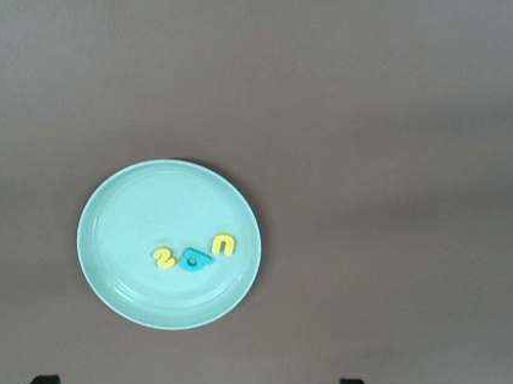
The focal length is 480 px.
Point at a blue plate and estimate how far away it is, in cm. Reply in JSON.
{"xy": [157, 214], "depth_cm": 52.2}
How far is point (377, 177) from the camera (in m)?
0.51
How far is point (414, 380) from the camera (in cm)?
59.9
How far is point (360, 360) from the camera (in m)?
0.59
